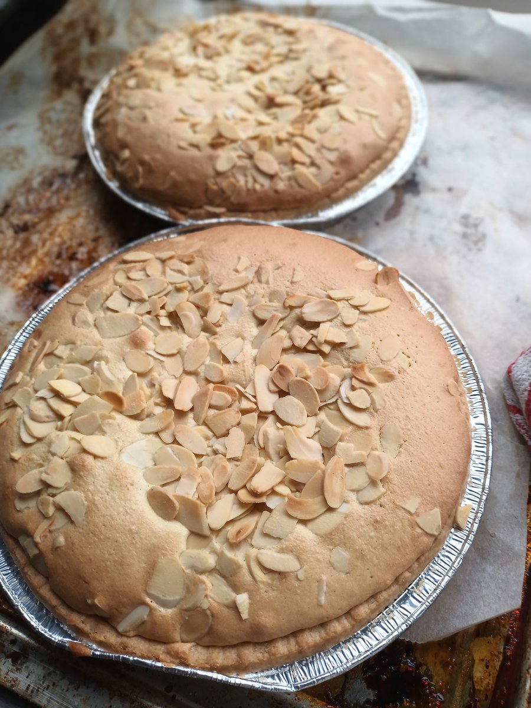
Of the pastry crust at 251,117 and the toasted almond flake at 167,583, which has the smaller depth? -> toasted almond flake
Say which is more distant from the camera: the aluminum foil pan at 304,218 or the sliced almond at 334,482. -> aluminum foil pan
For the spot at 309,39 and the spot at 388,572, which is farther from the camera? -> spot at 309,39
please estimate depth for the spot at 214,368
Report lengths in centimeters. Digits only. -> 35.6
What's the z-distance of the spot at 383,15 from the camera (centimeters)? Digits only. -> 54.6
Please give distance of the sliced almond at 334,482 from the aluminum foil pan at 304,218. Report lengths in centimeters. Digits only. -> 17.3
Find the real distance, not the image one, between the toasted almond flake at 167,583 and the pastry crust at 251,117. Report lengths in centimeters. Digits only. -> 26.2
